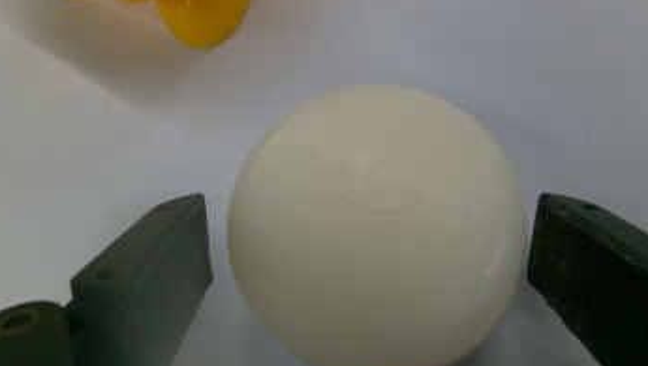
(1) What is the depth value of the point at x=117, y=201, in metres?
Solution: approx. 0.139 metres
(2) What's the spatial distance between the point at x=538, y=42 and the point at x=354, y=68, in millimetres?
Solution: approx. 59 millimetres
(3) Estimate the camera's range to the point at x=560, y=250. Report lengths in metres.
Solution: approx. 0.082 metres
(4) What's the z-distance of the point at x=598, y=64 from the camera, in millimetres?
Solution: approx. 123 millimetres
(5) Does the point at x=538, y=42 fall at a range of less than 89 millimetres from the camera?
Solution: no
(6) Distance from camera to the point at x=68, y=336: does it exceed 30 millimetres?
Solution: yes
